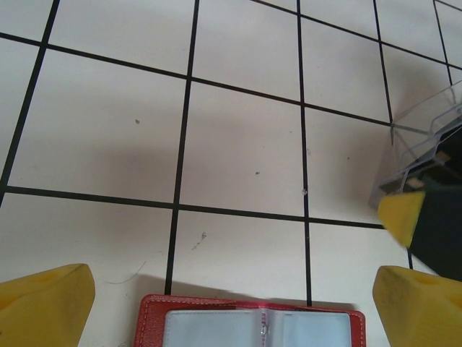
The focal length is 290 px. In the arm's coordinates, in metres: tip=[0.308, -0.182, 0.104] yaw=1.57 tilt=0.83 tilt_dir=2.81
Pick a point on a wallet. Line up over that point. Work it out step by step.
Wallet: at (170, 321)
Spot straight below the gripper: (180, 273)
Error right in the image ~ -0.005 m
Error up in the image ~ -0.027 m
Image right, in the arm's axes = (cos(yaw), sin(yaw)) = (cos(1.57), sin(1.57)) = (0.001, 1.000)
Image up, in the arm's axes = (-sin(yaw), cos(yaw)) = (-1.000, 0.001)
Move = error right * image right + error up * image up = -0.005 * (0.001, 1.000) + (-0.027) * (-1.000, 0.001) = (0.027, -0.005) m
New position = tip + move = (0.308, -0.182) + (0.027, -0.005) = (0.335, -0.187) m
Length of the move = sqrt(0.027**2 + (-0.005)**2) = 0.027 m
Lined up before the move (within 0.02 m)? 0.027 >= 0.02, so no
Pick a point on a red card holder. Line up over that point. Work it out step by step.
Red card holder: at (154, 307)
Spot straight below the gripper: (180, 273)
Error right in the image ~ -0.015 m
Error up in the image ~ -0.019 m
Image right, in the arm's axes = (cos(yaw), sin(yaw)) = (cos(1.57), sin(1.57)) = (0.001, 1.000)
Image up, in the arm's axes = (-sin(yaw), cos(yaw)) = (-1.000, 0.001)
Move = error right * image right + error up * image up = -0.015 * (0.001, 1.000) + (-0.019) * (-1.000, 0.001) = (0.019, -0.015) m
New position = tip + move = (0.308, -0.182) + (0.019, -0.015) = (0.327, -0.197) m
Length of the move = sqrt(0.019**2 + (-0.015)**2) = 0.024 m
Lined up before the move (within 0.02 m)? 0.024 >= 0.02, so no
